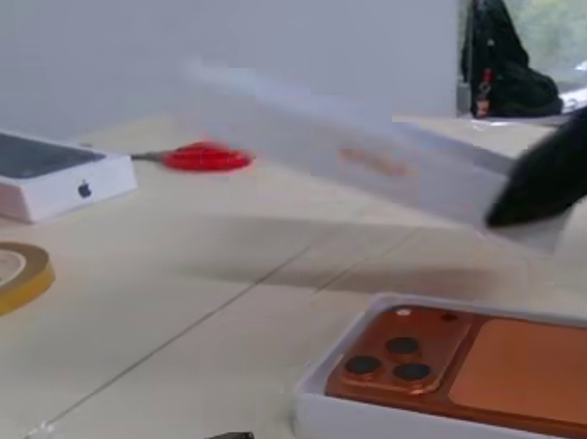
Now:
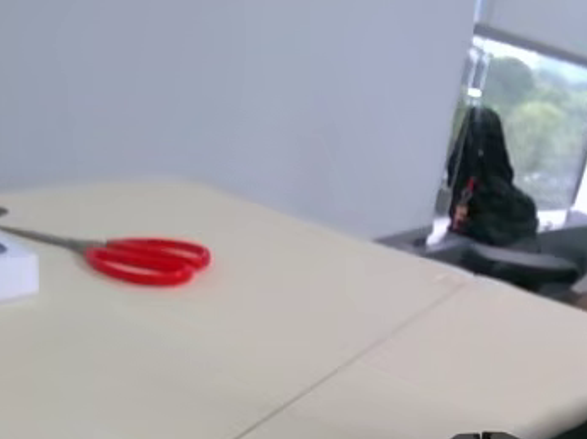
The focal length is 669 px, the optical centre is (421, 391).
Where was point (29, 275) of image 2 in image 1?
[128, 173]
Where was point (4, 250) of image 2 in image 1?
[104, 156]
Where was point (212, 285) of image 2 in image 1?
[269, 165]
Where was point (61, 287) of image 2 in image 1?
[152, 183]
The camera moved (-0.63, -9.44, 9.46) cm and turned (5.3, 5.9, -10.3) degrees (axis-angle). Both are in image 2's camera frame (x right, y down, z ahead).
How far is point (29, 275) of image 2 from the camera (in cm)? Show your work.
Match in image 1: (128, 173)
Lens distortion: too large to triangulate
Depth: about 42.1 cm
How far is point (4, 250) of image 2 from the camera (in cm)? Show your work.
Match in image 1: (104, 156)
Lens distortion: too large to triangulate
Depth: about 41.1 cm
